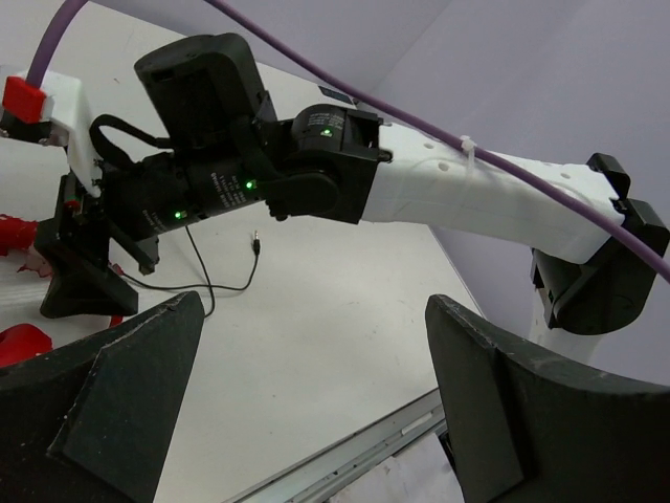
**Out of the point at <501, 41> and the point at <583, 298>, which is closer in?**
Should be the point at <583, 298>.

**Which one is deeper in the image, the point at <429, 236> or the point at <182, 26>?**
The point at <429, 236> is farther.

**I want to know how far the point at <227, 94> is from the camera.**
Maybe 25.1 cm.

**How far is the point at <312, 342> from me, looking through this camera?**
Its depth is about 51.1 cm.

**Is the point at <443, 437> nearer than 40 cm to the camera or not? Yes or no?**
no

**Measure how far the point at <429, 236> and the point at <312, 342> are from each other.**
Roughly 44.6 cm.

